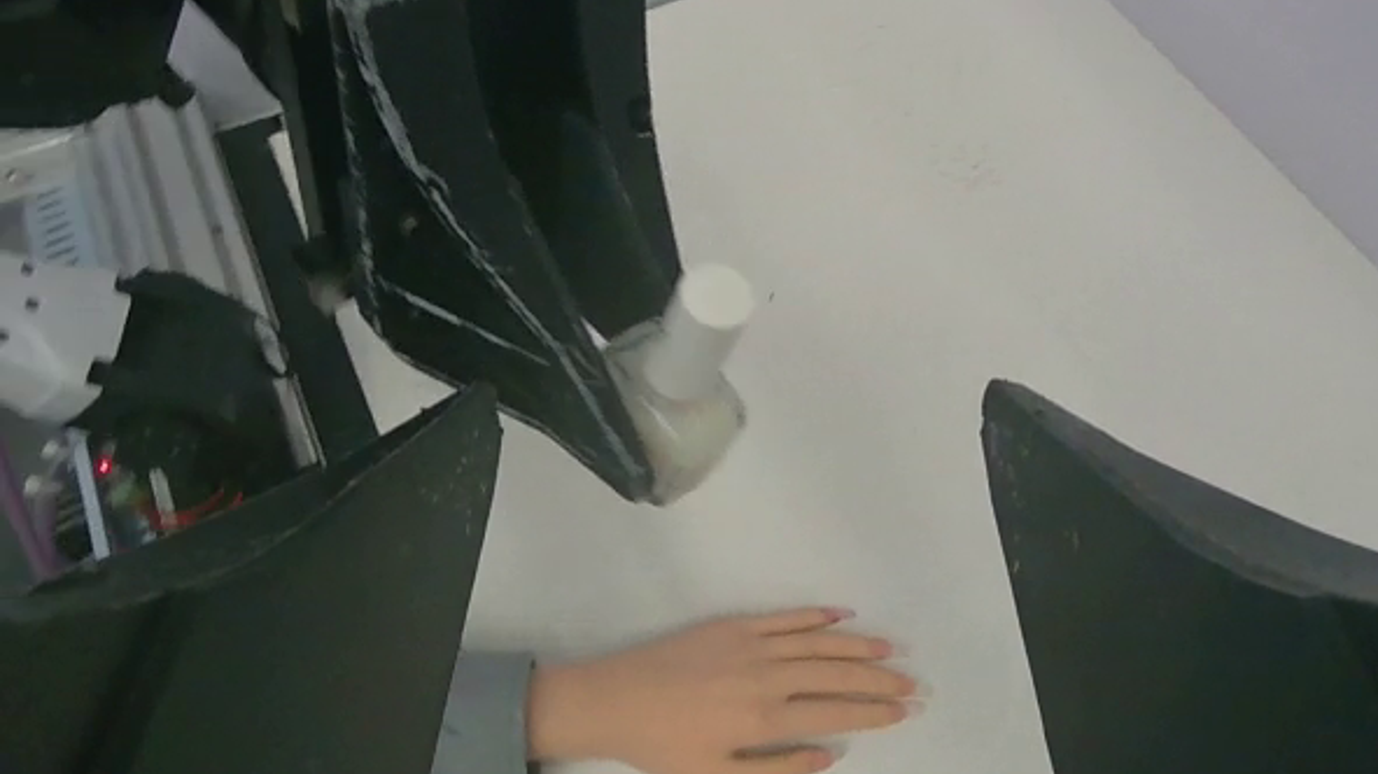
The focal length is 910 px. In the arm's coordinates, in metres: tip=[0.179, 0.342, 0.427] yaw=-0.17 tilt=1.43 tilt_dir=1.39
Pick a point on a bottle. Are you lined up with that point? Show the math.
Bottle: at (679, 404)
Where the gripper would land, going straight down: (685, 709)
Gap right in the image ≈ -0.010 m
Gap up in the image ≈ 0.022 m
Image right, in the arm's axes = (cos(yaw), sin(yaw)) = (cos(-0.17), sin(-0.17)) = (0.986, -0.169)
Image up, in the arm's axes = (-sin(yaw), cos(yaw)) = (0.169, 0.986)
Move = gap right × image right + gap up × image up = -0.010 × (0.986, -0.169) + 0.022 × (0.169, 0.986) = (-0.006, 0.023) m
Target = tip + move = (0.179, 0.342) + (-0.006, 0.023) = (0.173, 0.365) m
Length of the move = √((-0.006)² + 0.023²) = 0.024 m
Lined up (within 0.02 m)? 0.024 ≥ 0.02, so no
